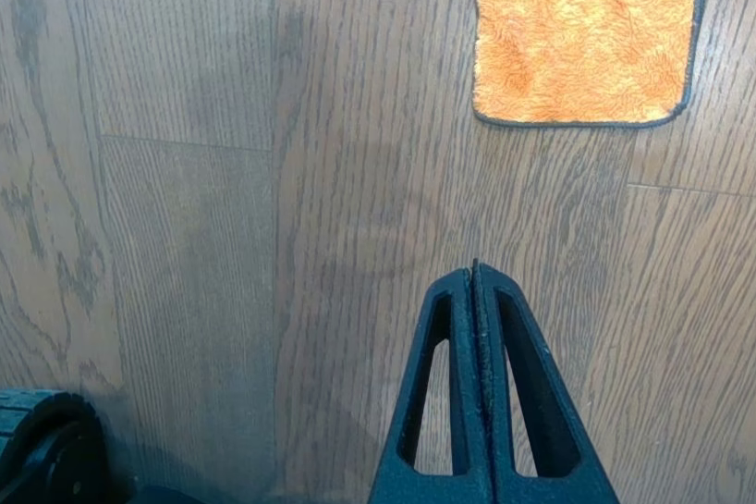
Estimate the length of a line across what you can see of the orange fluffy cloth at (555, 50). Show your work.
Real size ≈ 13.8 cm
Edges: (477, 50), (692, 50)
Apparent size = 692 - 477 = 215 px
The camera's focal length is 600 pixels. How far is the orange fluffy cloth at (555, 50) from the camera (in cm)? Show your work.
Depth = focal length · real size / apparent size = 600 · 13.8 / 215 = 38.5 cm
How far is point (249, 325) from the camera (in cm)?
47.5
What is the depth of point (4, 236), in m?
0.460
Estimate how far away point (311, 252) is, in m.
0.449
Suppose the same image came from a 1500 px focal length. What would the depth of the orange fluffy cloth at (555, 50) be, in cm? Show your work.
Depth = focal length · real size / apparent size = 1500 · 13.8 / 215 = 96.3 cm
